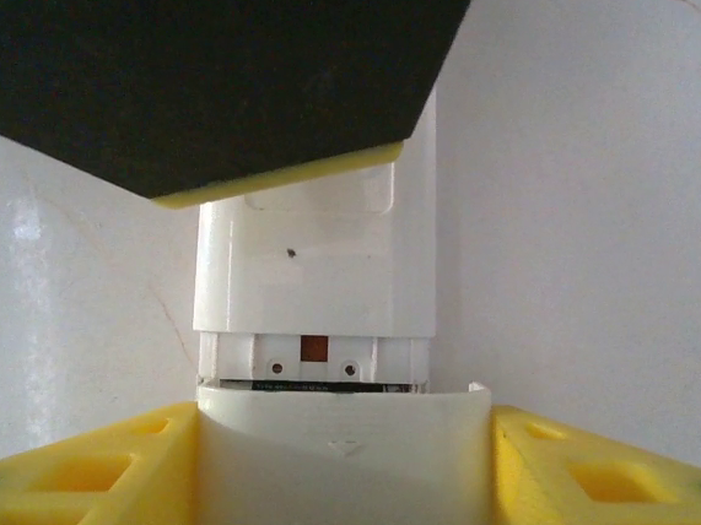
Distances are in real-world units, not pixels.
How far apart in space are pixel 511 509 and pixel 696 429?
0.071 metres

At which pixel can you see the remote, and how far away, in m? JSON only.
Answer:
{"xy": [318, 280], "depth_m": 0.100}

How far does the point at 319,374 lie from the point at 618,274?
0.266ft

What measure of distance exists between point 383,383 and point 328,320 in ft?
0.058

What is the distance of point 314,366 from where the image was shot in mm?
99

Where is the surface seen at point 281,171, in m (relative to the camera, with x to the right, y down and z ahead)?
(-0.009, -0.011, 0.059)

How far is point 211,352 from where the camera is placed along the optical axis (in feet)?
0.323

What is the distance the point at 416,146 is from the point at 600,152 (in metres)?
0.054

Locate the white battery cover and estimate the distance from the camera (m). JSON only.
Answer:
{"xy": [344, 452], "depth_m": 0.081}

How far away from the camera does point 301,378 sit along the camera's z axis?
9.9 centimetres

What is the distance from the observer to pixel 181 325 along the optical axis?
11.6 cm

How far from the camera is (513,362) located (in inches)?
4.73

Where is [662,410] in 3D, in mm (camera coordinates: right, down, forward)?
(78, 37, 121)

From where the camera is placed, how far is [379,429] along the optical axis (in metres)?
0.082

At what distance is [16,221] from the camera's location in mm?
116

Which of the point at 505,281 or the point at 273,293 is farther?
the point at 505,281

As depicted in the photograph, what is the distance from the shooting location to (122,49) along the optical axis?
1.56 inches

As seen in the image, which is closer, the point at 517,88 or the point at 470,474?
the point at 470,474

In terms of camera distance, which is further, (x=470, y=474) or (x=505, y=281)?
(x=505, y=281)
